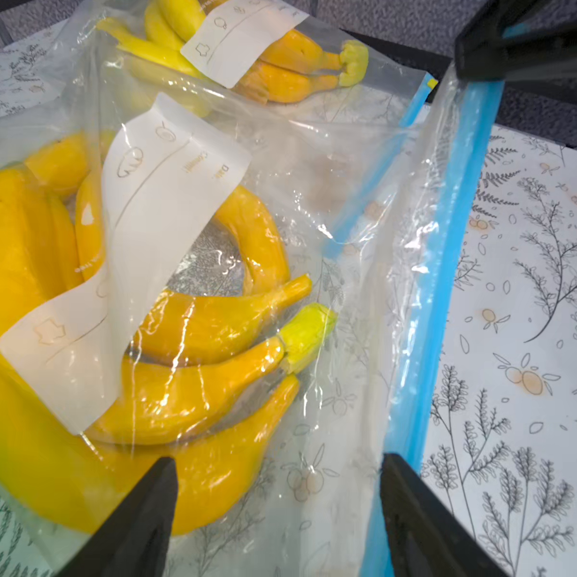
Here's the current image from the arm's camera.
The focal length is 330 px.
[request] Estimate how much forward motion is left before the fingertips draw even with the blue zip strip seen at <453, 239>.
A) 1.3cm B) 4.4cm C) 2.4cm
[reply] B
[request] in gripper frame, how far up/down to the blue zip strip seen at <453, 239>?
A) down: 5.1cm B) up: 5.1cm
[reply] B
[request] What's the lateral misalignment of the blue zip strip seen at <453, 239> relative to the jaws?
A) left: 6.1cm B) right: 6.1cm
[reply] B
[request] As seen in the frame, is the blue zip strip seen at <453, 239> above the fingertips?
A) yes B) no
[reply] A
